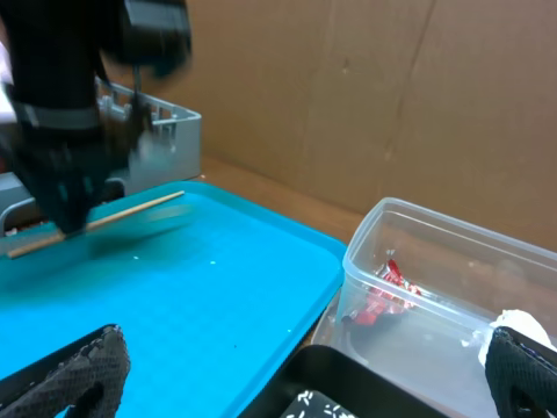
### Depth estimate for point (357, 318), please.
Close to 30.5 centimetres.

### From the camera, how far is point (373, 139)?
About 59.7 centimetres from the camera.

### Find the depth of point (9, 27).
Close to 25.8 centimetres.

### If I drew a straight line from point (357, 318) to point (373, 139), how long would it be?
It's about 36.5 centimetres.

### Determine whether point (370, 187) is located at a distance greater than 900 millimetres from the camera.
no

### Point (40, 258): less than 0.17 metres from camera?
no

